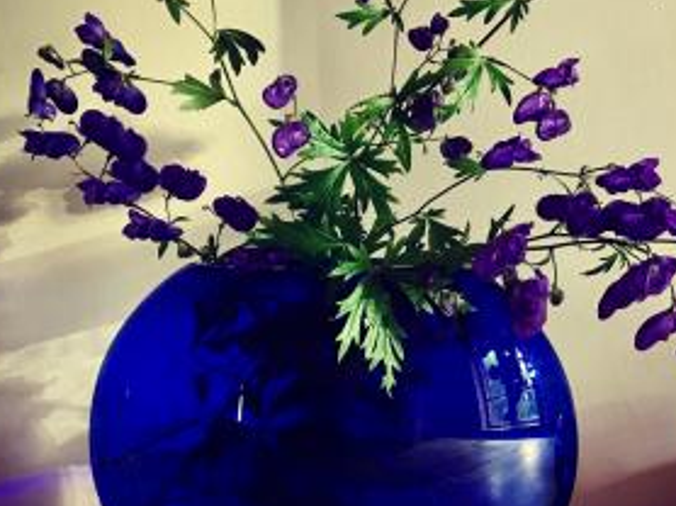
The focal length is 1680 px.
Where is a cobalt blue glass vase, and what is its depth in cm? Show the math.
Pixel: (324, 460)
Opposite edges: (91, 431), (567, 490)
Span in pixels = √((567 − 91)² + (490 − 431)²) = 480 px
Physical span ≈ 23.2 cm
Depth = focal length × physical span ÷ span in pixels = 1680 × 23.2 ÷ 480 = 81.2 cm
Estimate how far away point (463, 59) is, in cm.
81.3
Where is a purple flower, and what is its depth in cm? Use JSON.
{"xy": [638, 285], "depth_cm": 80.5}
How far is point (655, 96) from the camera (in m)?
1.056
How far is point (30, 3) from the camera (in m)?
1.035
